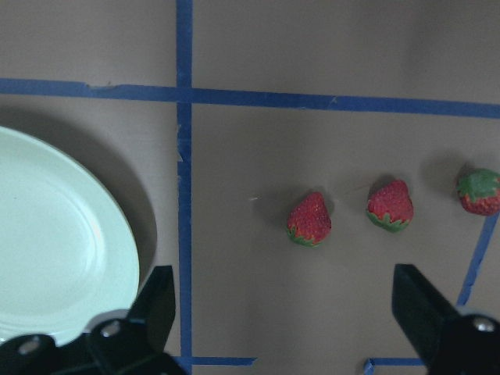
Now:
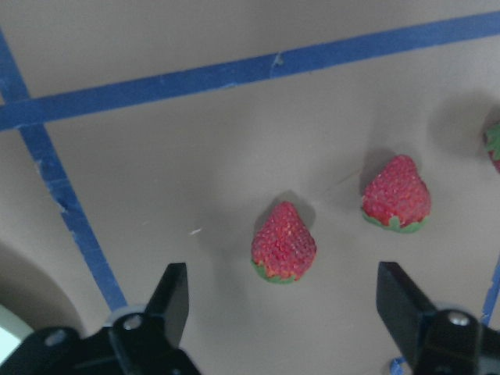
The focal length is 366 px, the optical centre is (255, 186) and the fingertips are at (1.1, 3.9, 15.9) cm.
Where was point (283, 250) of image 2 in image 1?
[310, 218]
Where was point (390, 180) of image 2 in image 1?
[388, 192]
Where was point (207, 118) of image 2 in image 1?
[284, 124]
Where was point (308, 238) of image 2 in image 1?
[327, 218]
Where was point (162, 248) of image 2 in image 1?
[228, 204]
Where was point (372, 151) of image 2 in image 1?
[380, 173]
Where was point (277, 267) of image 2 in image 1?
[304, 229]
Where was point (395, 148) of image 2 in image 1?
[396, 175]
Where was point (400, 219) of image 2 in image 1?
[390, 216]
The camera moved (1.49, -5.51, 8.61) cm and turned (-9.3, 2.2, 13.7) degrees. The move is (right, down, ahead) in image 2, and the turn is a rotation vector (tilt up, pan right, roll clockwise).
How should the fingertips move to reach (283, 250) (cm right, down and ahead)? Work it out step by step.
Match in image 1: (310, 218)
Lens distortion: small
Corrected for the turn = (310, 218) rotated by (9.3, -2.2, -13.7) degrees = (295, 147)
Disparity in y = 147 - 250 = -103 px
Pixels from centre = 147 - 186 = -39 px
Depth = (focal length × move down - pixels from centre × move ahead) / disparity = (366 × (-5.51) - (-39) × 8.61) / (-103) = (-2016.66 - (-335.79)) / (-103) = -1680.87 / (-103) = 16.3 cm
Right of the camera = (x - centre x) × depth / focal length = (283 - 255) × 16.3 / 366 = 1.2 cm
Down from the camera = (y - centre y) × depth / focal length = (250 - 186) × 16.3 / 366 = 2.9 cm
From the fingertips = (right, down, depth) - fingertips = (1.2, 2.9, 16.3) - (1.1, 3.9, 15.9) = (0.1, -1.0, 0.4) cm
Between the fingers? maybe
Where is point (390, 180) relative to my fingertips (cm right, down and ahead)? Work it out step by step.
Match in image 1: (388, 192)
Lens distortion: small
Corrected for the turn = (388, 192) rotated by (9.3, -2.2, -13.7) degrees = (365, 103)
Disparity in y = 103 - 180 = -77 px
Pixels from centre = 103 - 186 = -83 px
Depth = (focal length × move down - pixels from centre × move ahead) / disparity = (366 × (-5.51) - (-83) × 8.61) / (-77) = (-2016.66 - (-714.63)) / (-77) = -1302.03 / (-77) = 16.9 cm
Right of the camera = (x - centre x) × depth / focal length = (390 - 255) × 16.9 / 366 = 6.2 cm
Down from the camera = (y - centre y) × depth / focal length = (180 - 186) × 16.9 / 366 = -0.3 cm
From the fingertips = (right, down, depth) - fingertips = (6.2, -0.3, 16.9) - (1.1, 3.9, 15.9) = (5.1, -4.2, 1.0) cm
Between the fingers? no
